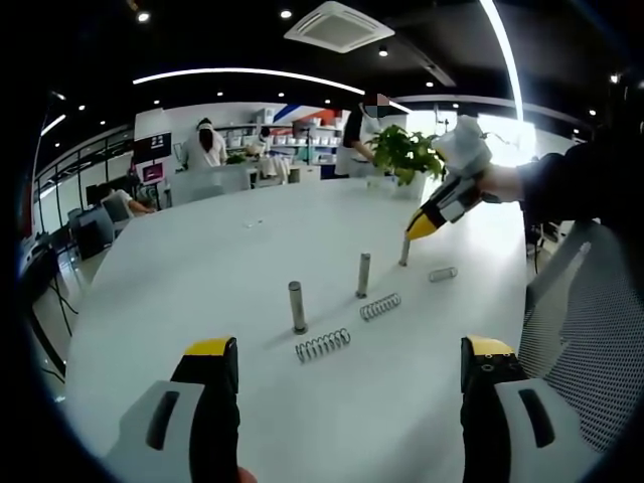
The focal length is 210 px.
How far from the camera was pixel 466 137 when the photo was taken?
216mm

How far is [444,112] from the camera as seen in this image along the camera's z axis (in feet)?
10.951

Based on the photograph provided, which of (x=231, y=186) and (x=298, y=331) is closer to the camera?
(x=298, y=331)

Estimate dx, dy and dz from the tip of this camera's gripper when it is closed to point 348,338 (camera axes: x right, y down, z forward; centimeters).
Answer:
(0.6, 3.3, 8.5)

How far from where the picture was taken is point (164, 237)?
42.6cm

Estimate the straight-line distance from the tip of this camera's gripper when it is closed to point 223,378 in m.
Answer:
0.072

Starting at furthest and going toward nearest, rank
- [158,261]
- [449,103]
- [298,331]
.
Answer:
[449,103] > [158,261] > [298,331]

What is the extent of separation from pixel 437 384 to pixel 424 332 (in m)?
0.069

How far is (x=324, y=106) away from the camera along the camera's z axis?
152.78 inches

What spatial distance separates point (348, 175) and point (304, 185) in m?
0.557

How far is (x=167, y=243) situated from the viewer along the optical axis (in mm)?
395

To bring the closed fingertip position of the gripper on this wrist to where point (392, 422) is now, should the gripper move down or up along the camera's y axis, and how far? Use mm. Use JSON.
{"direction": "down", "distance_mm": 74}

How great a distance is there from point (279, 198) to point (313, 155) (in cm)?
311.9

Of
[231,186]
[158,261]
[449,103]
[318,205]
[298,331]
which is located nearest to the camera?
[298,331]

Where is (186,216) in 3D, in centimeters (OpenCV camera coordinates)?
(-54.9, -11.1, 61.5)

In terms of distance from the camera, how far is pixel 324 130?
13.355ft

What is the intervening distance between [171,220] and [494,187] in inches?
34.62

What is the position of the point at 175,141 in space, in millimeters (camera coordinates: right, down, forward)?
(-2884, -1874, 2550)

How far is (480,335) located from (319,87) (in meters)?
4.958

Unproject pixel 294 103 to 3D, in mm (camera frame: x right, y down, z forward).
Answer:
(-918, -2956, 3540)

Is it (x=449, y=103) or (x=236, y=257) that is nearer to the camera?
(x=236, y=257)

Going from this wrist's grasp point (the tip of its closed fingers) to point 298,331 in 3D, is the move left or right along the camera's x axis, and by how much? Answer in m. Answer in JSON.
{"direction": "left", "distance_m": 0.046}

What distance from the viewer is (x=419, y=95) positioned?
3262mm

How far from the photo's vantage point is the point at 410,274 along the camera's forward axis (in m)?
0.321

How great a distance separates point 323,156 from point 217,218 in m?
3.931

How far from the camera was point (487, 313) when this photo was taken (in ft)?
0.738

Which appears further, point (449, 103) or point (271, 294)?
point (449, 103)
